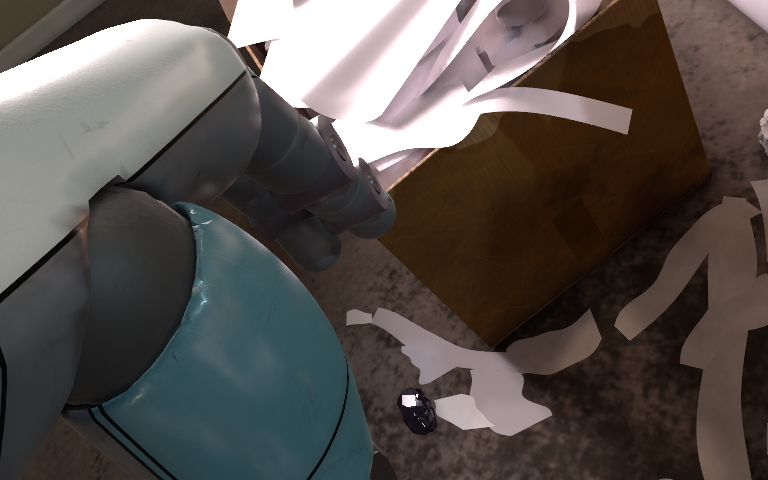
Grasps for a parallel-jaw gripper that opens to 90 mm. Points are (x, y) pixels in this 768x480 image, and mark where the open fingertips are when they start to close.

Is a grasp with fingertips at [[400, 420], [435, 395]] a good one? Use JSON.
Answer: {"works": true}

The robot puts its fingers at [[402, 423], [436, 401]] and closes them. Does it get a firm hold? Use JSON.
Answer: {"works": true}

